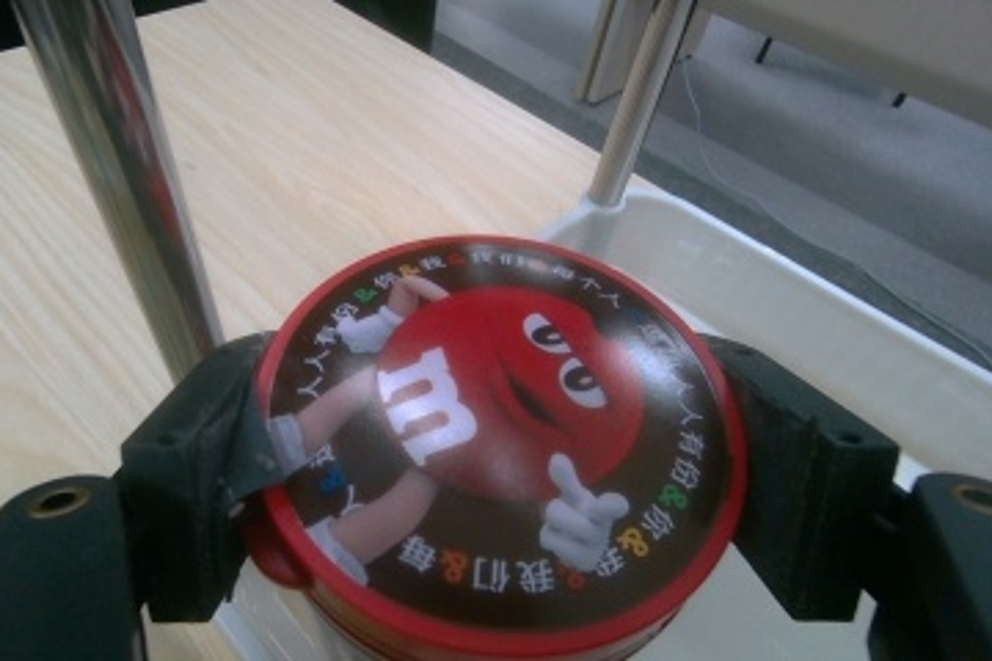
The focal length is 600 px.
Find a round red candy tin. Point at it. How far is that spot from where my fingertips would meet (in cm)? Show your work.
Where the fingertips would meet: pixel (470, 365), depth ≈ 11.2 cm
Round red candy tin: pixel (494, 521), depth ≈ 6.9 cm
Ahead = object depth - fingertip depth = 6.9 - 11.2 = -4.3 cm
Right of the fingertips ≈ -0.1 cm
Down from the fingertips ≈ 1.6 cm
Distance = √(ahead² + right² + down²) = √((-4.3)² + (-0.1)² + 1.6²) = 4.6 cm
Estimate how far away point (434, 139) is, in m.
0.38
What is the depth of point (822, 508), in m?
0.07
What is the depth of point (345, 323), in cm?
8.6
